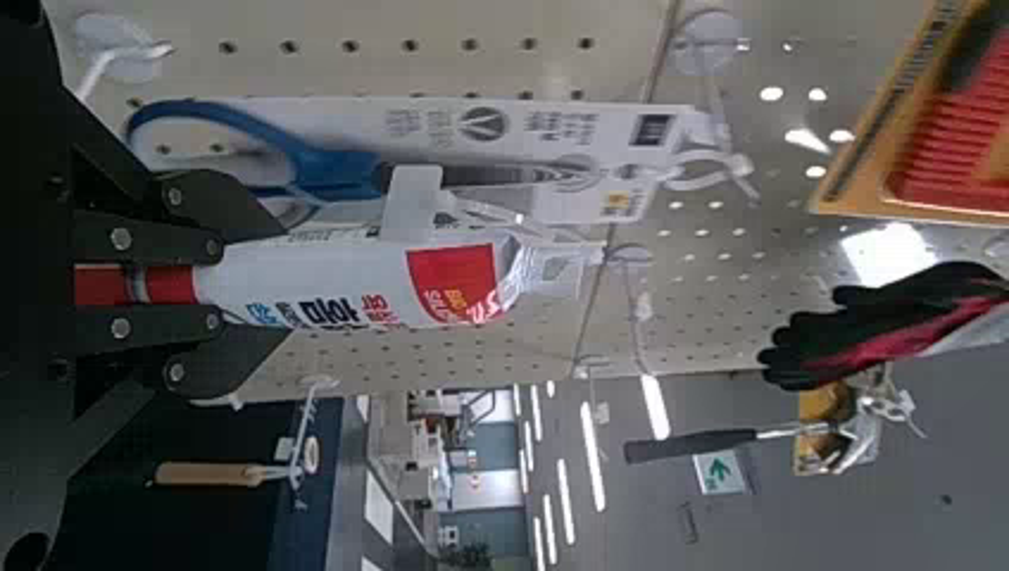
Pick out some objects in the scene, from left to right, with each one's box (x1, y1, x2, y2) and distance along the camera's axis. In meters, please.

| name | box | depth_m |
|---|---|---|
| white plastic hook | [74, 12, 174, 102] | 0.238 |
| blue-handled scissors | [126, 100, 585, 226] | 0.196 |
| wooden-handled tool | [155, 462, 264, 488] | 0.467 |
| white plastic hook | [662, 150, 754, 193] | 0.212 |
| black red glove | [757, 262, 1009, 390] | 0.331 |

